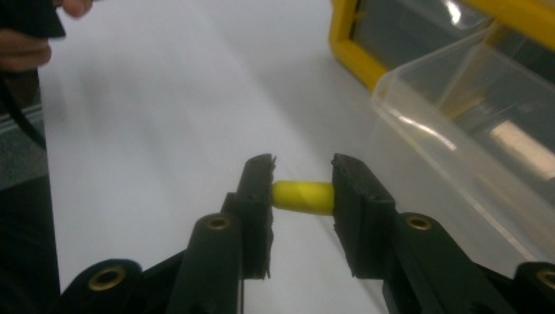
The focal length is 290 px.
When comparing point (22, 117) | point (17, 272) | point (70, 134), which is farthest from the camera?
point (22, 117)

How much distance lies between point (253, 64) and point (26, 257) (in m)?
0.265

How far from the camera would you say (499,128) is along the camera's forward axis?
175 millimetres

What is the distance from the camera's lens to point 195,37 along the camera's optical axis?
331 mm

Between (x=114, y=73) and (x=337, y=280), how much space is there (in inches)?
11.39

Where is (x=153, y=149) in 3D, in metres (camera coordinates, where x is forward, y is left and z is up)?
(0.242, 0.105, 0.006)

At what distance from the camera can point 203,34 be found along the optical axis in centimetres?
33.4

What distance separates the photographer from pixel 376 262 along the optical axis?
0.241 feet

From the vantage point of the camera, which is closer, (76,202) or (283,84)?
(76,202)

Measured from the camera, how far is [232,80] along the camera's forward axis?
29.1cm

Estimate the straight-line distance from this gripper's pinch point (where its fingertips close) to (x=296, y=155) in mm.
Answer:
128

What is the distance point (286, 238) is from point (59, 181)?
186mm

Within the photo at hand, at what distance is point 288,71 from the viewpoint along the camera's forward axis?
29.9cm

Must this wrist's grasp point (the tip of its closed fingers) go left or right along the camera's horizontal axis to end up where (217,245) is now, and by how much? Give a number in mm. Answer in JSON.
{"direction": "left", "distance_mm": 21}

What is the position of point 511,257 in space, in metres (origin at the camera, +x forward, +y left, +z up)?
(0.129, -0.107, -0.046)

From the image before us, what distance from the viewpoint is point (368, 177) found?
0.080 metres

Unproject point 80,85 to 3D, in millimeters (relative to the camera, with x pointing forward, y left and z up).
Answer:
(285, 198, 72)

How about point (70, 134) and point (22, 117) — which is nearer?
point (70, 134)

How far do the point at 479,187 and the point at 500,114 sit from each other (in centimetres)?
9.0

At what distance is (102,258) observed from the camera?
0.193 meters

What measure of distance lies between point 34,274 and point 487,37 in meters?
0.358

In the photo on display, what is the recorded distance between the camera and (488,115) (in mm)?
177

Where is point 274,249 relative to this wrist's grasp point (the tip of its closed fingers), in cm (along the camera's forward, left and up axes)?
(8.4, 1.1, -5.7)

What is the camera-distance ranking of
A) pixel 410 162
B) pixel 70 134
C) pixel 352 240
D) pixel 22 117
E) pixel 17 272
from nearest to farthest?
pixel 352 240, pixel 410 162, pixel 17 272, pixel 70 134, pixel 22 117

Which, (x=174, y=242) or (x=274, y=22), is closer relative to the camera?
(x=174, y=242)

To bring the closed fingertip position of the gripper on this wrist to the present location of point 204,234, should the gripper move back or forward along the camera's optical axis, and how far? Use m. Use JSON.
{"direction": "back", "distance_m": 0.049}

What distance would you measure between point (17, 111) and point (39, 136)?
0.051 metres
